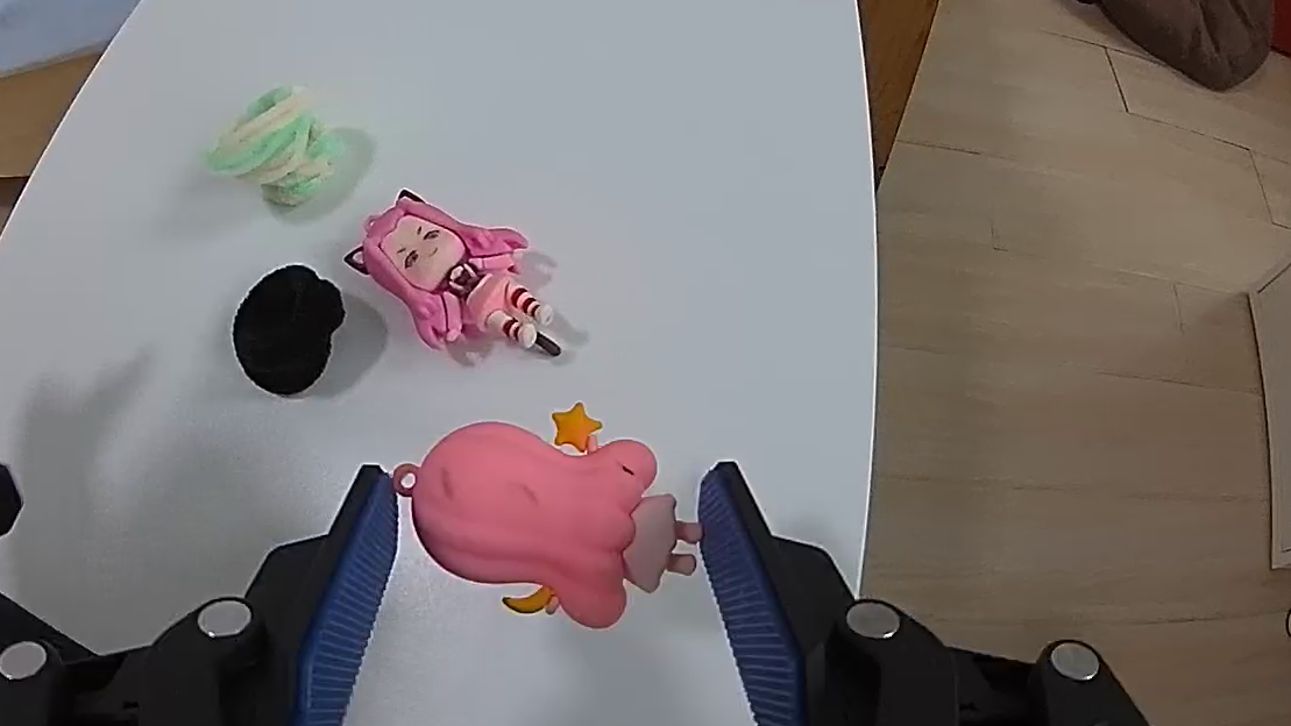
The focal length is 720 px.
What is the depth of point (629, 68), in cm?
22.7
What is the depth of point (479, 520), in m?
0.112
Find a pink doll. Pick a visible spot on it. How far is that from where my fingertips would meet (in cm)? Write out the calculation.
Where the fingertips would meet: pixel (549, 503), depth ≈ 12.9 cm
Pink doll: pixel (455, 273), depth ≈ 18.5 cm
Ahead = object depth − fingertip depth = 18.5 − 12.9 = 5.6 cm
Right of the fingertips ≈ -2.4 cm
Down from the fingertips ≈ -4.5 cm
Straight-line distance = √(ahead² + right² + down²) = √(5.6² + (-2.4)² + (-4.5)²) = 7.6 cm
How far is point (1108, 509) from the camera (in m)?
0.533
